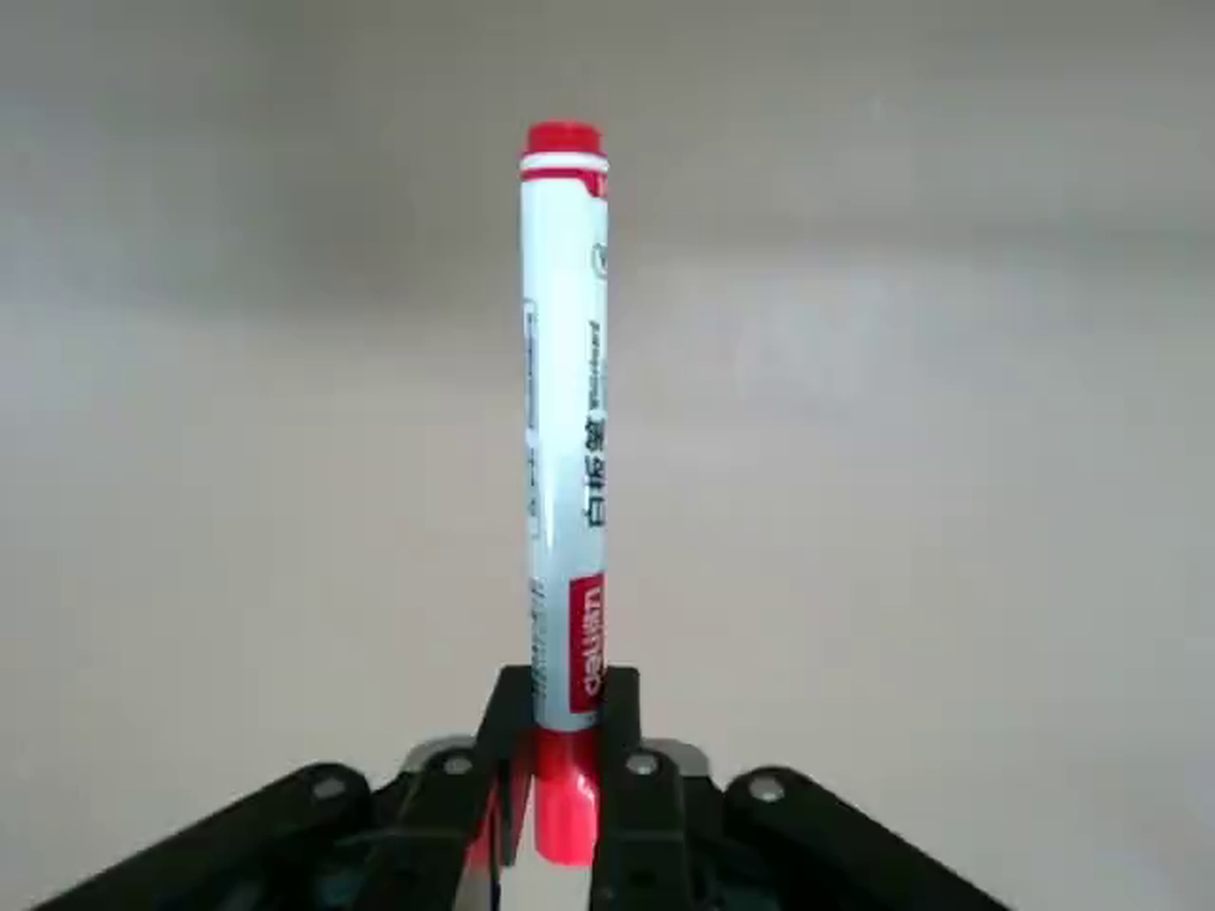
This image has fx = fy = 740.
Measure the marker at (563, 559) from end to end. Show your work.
Physical size ≈ 12.9 cm
Edges: (563, 122), (563, 862)
Size in pixels = 862 − 122 = 740 px
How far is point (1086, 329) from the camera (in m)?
0.34
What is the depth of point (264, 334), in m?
0.31
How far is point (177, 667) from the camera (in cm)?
37.9
